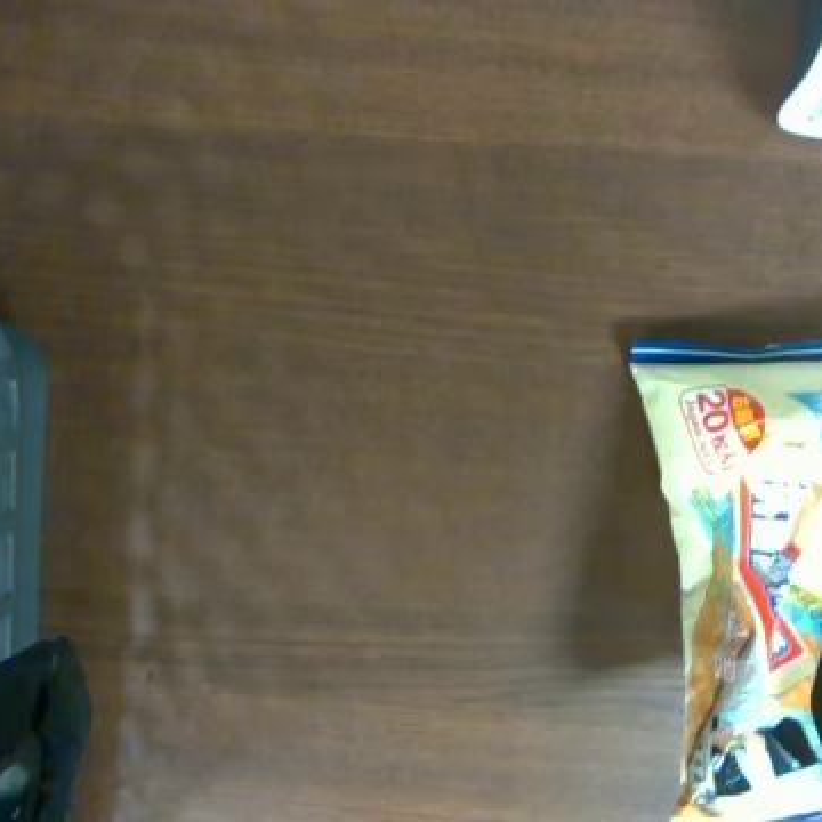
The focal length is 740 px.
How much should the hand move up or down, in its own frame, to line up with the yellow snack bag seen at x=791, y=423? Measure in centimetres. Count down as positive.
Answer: 7.5
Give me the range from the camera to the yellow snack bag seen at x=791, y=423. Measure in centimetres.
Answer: 32.4
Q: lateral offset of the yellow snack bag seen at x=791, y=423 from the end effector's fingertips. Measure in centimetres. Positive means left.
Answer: -14.6
